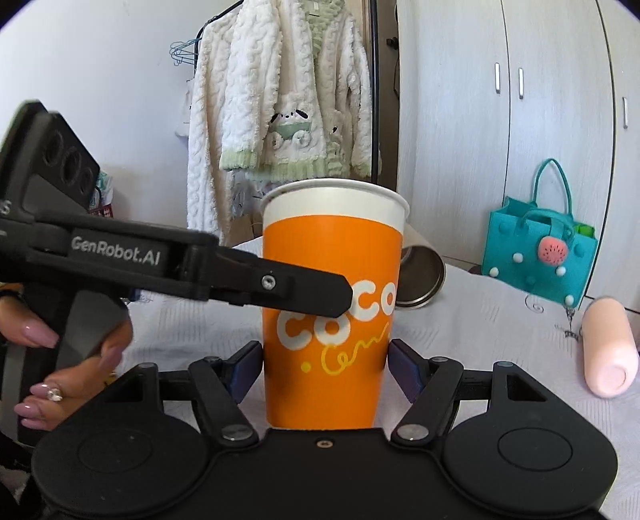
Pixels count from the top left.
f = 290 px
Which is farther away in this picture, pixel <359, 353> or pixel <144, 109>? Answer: Pixel <144, 109>
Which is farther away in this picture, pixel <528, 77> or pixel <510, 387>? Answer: Pixel <528, 77>
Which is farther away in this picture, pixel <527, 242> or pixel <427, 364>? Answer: Pixel <527, 242>
